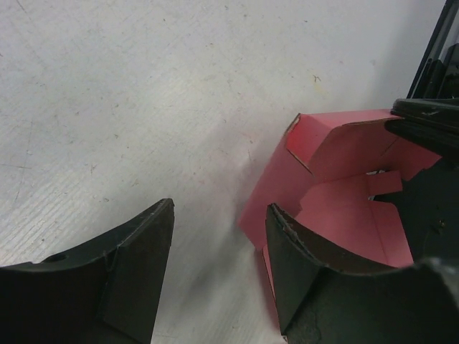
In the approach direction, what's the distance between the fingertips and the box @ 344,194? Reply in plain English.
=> The along-axis distance from the fingertips to the box @ 344,194 works out to 5.0 cm.
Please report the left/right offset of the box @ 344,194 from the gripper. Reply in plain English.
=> The TCP must translate sideways to align with the box @ 344,194, by 9.7 cm right.
